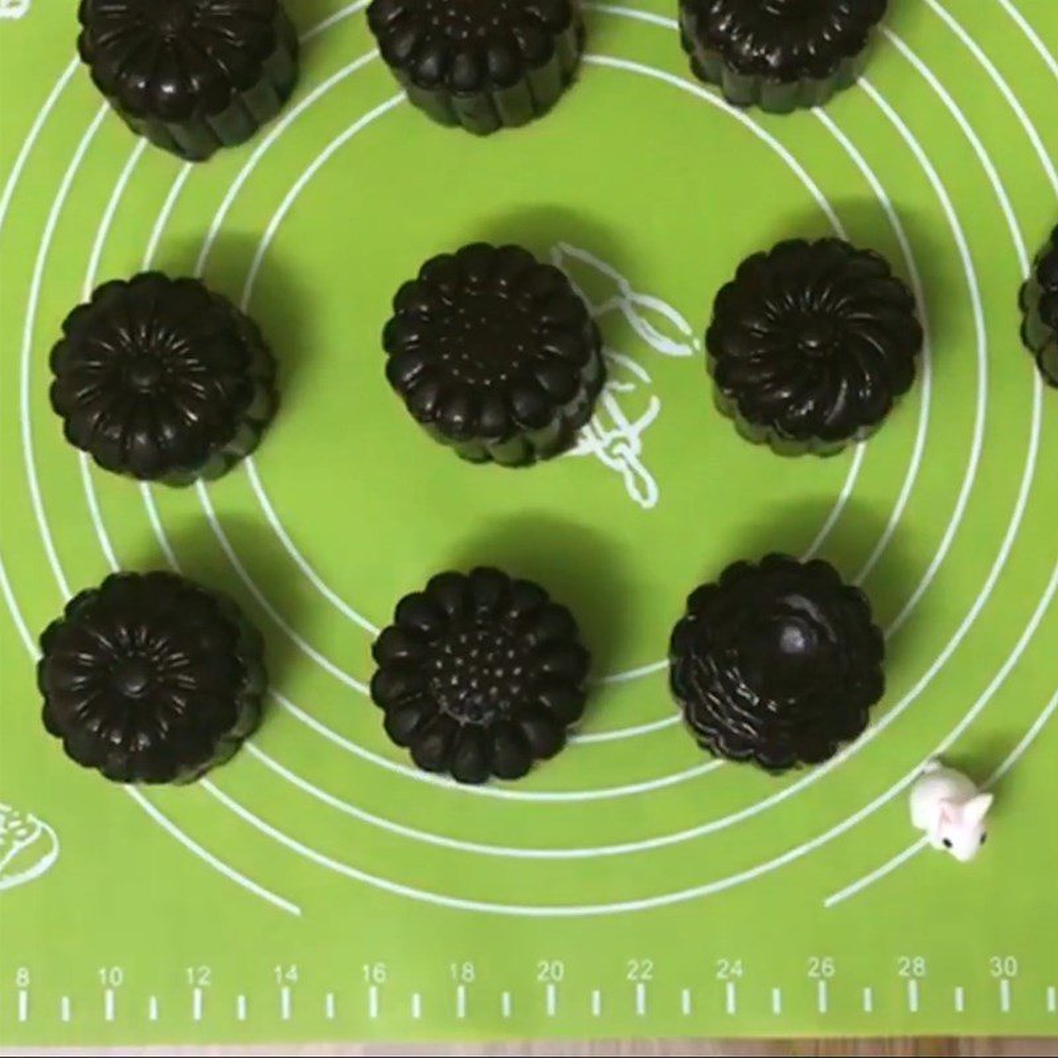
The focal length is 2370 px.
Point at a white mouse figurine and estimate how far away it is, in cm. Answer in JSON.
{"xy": [950, 810], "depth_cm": 50.6}
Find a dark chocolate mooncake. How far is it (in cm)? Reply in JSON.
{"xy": [163, 378], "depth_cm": 50.8}
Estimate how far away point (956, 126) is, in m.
0.527
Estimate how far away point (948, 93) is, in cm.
52.8
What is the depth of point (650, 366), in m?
0.529
